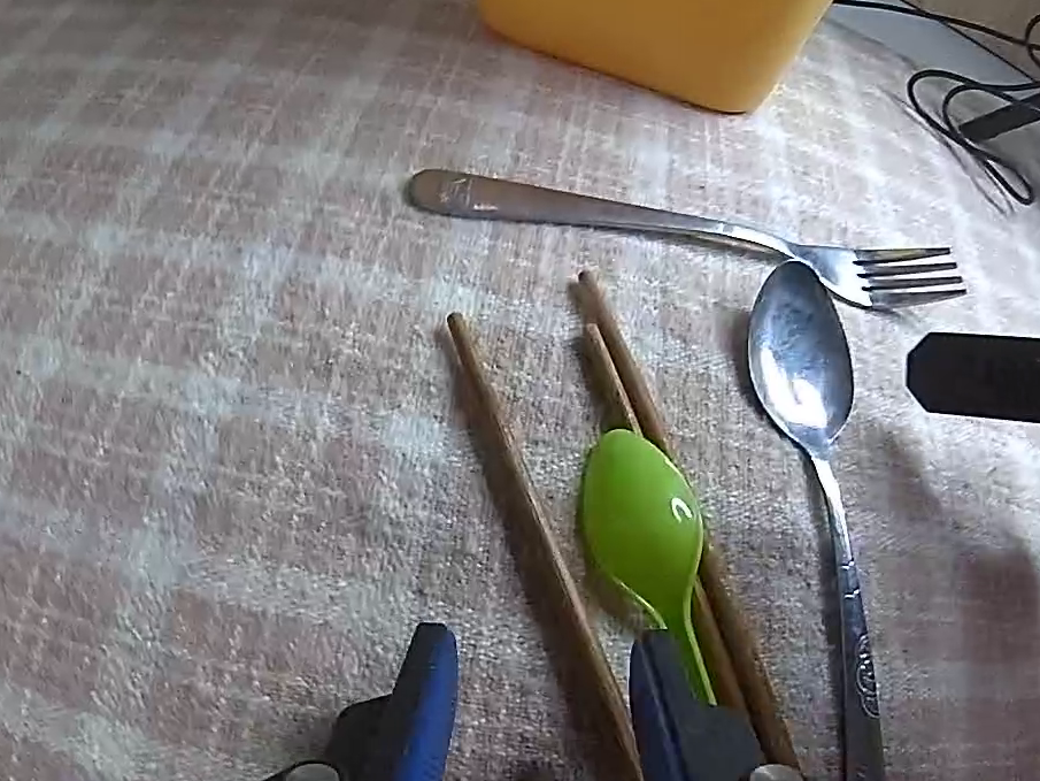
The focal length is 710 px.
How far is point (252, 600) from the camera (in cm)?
13.1
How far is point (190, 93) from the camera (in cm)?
18.4
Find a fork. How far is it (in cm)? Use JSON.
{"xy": [908, 274], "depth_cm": 20.7}
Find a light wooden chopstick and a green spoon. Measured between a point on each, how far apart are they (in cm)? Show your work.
Light wooden chopstick: pixel (748, 664), depth: about 14.5 cm
Green spoon: pixel (639, 513), depth: about 14.6 cm
Difference across the image: about 4.1 cm
Depth difference = 14.6 - 14.5 = 0.1 cm
Distance = sqrt(difference across the image^2 + depth difference^2) = sqrt(4.1^2 + 0.1^2) = 4.1 cm
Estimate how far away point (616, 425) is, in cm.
16.6
